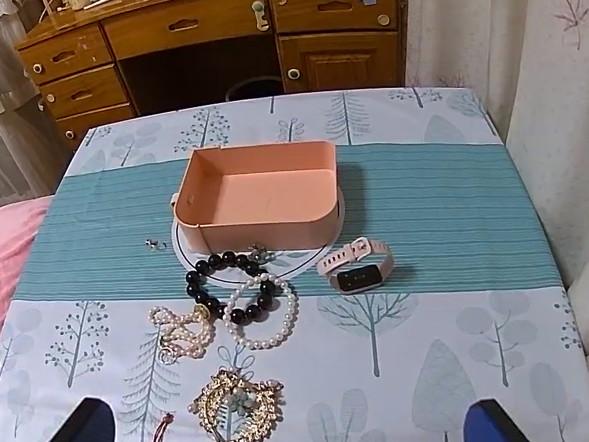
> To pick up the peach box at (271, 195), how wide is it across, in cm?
19.1 centimetres.
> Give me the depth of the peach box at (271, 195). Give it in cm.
49.8 centimetres.
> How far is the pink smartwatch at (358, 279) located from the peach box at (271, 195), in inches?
6.4 inches.
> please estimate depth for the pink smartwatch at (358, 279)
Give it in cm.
40.6 centimetres.
